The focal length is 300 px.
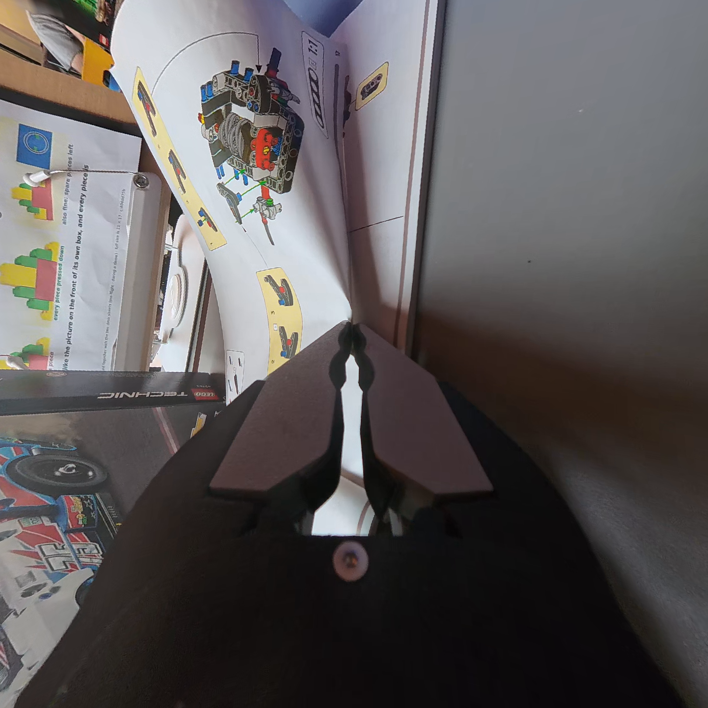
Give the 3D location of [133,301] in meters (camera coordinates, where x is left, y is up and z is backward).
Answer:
(0.205, 0.049, -0.275)

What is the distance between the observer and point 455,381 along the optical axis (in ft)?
0.39

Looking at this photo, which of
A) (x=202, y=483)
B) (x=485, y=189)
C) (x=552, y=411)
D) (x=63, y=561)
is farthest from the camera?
(x=63, y=561)

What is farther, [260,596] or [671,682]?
[671,682]

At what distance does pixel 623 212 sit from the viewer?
3.38 inches

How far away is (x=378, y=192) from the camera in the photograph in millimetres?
151

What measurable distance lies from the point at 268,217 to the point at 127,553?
0.14 metres

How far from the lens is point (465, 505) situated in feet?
0.20

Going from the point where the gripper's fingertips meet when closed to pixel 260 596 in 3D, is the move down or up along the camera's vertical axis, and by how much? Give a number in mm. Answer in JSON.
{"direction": "down", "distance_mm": 52}

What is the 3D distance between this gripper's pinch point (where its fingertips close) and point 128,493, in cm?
24.6

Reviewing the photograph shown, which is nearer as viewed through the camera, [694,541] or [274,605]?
[274,605]

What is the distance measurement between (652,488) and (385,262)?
0.12m

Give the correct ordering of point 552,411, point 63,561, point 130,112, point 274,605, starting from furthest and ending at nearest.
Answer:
point 130,112 > point 63,561 > point 552,411 > point 274,605

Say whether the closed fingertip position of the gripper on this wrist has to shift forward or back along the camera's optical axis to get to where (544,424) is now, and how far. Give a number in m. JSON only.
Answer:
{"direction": "back", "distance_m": 0.055}

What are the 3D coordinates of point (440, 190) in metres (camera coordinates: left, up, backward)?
(-0.038, 0.072, -0.131)

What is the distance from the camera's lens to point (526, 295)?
103 mm

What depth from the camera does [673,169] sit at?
79 mm

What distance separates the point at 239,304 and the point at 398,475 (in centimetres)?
20.8

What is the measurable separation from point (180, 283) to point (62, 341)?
0.15m

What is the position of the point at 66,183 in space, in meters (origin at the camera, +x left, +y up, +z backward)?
(0.252, 0.149, -0.260)

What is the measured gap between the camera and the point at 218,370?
304 millimetres

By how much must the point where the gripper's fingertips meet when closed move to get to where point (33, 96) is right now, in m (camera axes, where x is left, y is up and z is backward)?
(0.269, 0.201, -0.097)

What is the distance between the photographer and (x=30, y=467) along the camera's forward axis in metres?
0.20

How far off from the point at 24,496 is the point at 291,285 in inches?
9.20

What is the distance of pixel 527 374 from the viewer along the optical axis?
101mm

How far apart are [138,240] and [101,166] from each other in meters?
0.07

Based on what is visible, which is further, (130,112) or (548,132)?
(130,112)
